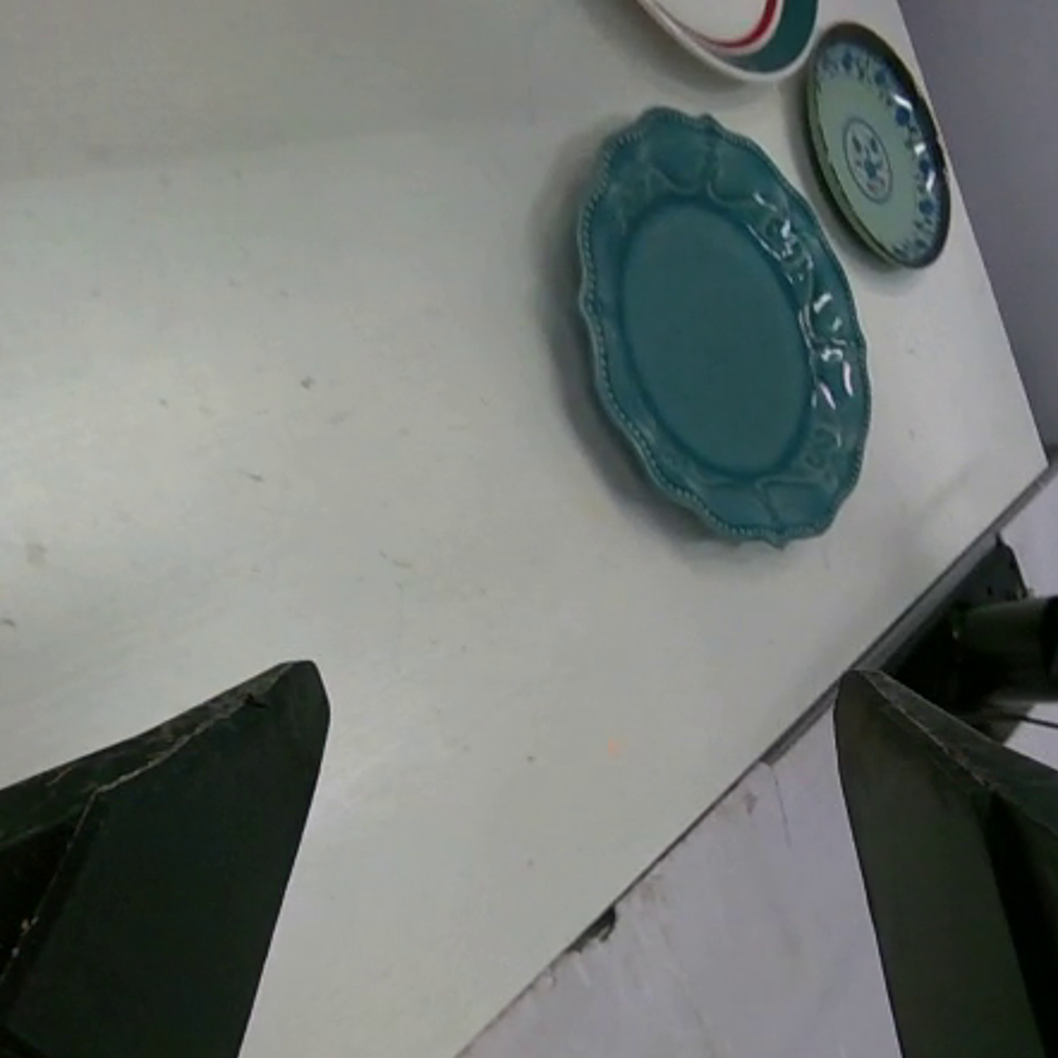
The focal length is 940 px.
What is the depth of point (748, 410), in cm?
45.7
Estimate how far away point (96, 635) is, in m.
0.257
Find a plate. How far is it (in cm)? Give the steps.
Pixel: (714, 293)
Endpoints: (681, 113), (762, 536)
Size in the image = sqrt((762 - 681)^2 + (536 - 113)^2) = 431 px
True size ≈ 19.7 cm
Depth = focal length * true size / size in the image = 940 * 19.7 / 431 = 43.0 cm
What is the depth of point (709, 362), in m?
0.442
